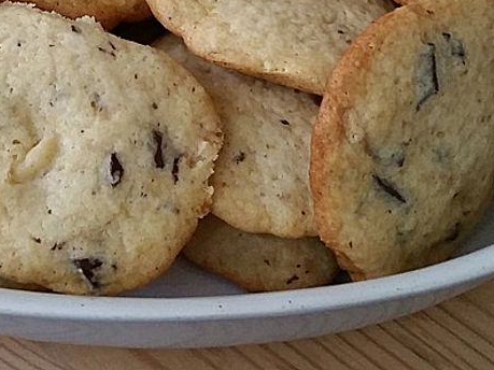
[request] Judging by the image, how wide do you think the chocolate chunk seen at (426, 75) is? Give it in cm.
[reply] about 0.5 centimetres
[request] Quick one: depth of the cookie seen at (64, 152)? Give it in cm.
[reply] about 37.3 centimetres
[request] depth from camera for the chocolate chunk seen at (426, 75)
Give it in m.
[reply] about 0.369 metres
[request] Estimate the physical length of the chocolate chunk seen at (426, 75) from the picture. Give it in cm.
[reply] about 1.6 centimetres
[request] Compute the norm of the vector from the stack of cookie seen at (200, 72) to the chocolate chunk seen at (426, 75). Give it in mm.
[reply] about 64 millimetres
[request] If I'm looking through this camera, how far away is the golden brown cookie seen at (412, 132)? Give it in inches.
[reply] about 14.5 inches
